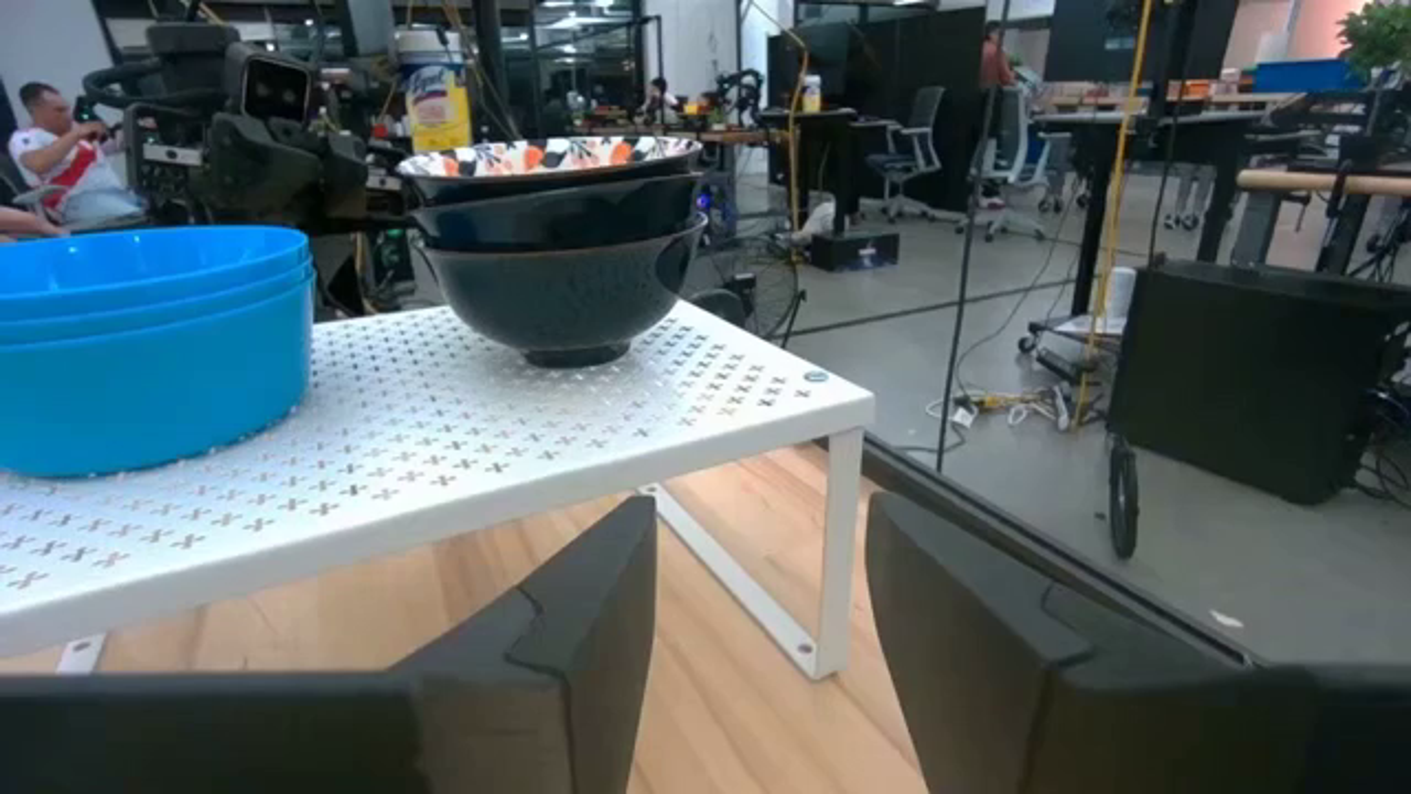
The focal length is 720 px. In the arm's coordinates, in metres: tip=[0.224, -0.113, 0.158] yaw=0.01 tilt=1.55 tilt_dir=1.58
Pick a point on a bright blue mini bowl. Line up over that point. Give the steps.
Bright blue mini bowl: pixel (120, 400)
Where the gripper would land: (764, 731)
Gap right in the picture ≈ -0.182 m
Gap up in the picture ≈ 0.099 m
Picture right, in the arm's axes = (cos(yaw), sin(yaw)) = (cos(0.01), sin(0.01)) = (1.000, 0.010)
Picture up, in the arm's axes = (-sin(yaw), cos(yaw)) = (-0.010, 1.000)
Move = gap right × picture right + gap up × picture up = -0.182 × (1.000, 0.010) + 0.099 × (-0.010, 1.000) = (-0.183, 0.097) m
Target = tip + move = (0.224, -0.113) + (-0.183, 0.097) = (0.041, -0.016) m
Length of the move = √((-0.183)² + 0.097²) = 0.207 m
Lined up to begin with (within 0.02 m)? 0.207 ≥ 0.02, so no
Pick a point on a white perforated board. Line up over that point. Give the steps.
White perforated board: pixel (444, 440)
Where the gripper would land: (764, 731)
Gap right in the picture ≈ -0.098 m
Gap up in the picture ≈ 0.125 m
Picture right, in the arm's axes = (cos(yaw), sin(yaw)) = (cos(0.01), sin(0.01)) = (1.000, 0.010)
Picture up, in the arm's axes = (-sin(yaw), cos(yaw)) = (-0.010, 1.000)
Move = gap right × picture right + gap up × picture up = -0.098 × (1.000, 0.010) + 0.125 × (-0.010, 1.000) = (-0.099, 0.124) m
Target = tip + move = (0.224, -0.113) + (-0.099, 0.124) = (0.125, 0.011) m
Length of the move = √((-0.099)² + 0.124²) = 0.159 m
Lined up to begin with (within 0.02 m)? 0.159 ≥ 0.02, so no
